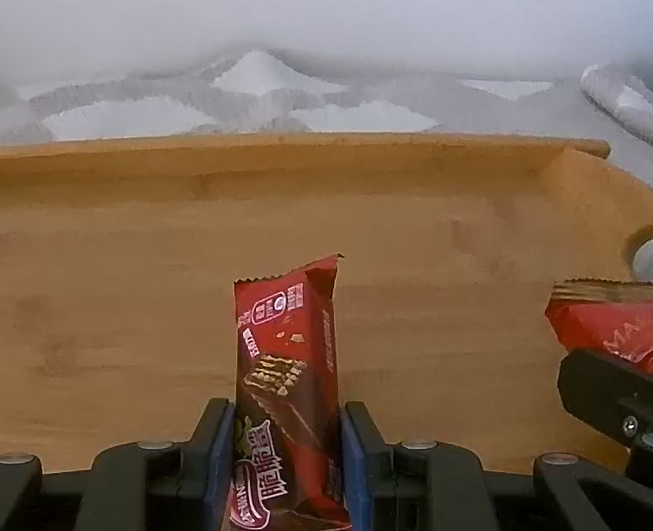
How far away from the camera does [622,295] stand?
178 millimetres

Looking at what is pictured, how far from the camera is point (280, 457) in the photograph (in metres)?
0.139

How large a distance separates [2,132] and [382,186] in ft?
0.811

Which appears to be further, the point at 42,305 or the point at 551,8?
the point at 551,8

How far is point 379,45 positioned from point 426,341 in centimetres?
32.9

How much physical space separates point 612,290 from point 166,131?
28.3cm

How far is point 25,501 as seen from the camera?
0.263ft

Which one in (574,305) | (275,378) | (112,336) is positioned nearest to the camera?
(275,378)

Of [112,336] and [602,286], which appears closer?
[602,286]

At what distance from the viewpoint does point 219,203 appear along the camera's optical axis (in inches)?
11.42

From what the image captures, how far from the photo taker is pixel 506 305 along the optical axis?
0.808 ft

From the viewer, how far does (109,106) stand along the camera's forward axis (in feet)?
1.338

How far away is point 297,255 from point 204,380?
2.91 inches

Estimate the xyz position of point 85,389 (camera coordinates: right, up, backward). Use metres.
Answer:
(-0.081, -0.042, -0.205)

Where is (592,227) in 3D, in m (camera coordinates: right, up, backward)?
(0.122, 0.017, -0.277)

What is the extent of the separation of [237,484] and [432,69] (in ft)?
1.434

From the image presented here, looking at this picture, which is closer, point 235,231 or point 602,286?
point 602,286

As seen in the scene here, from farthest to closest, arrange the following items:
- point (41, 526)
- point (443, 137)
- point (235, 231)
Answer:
point (443, 137) > point (235, 231) > point (41, 526)

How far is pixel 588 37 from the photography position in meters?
0.490

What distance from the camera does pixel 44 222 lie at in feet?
0.901

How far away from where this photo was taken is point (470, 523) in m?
0.077

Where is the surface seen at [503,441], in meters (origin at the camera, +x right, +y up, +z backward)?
(0.057, -0.056, -0.195)

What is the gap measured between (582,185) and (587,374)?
0.156 meters
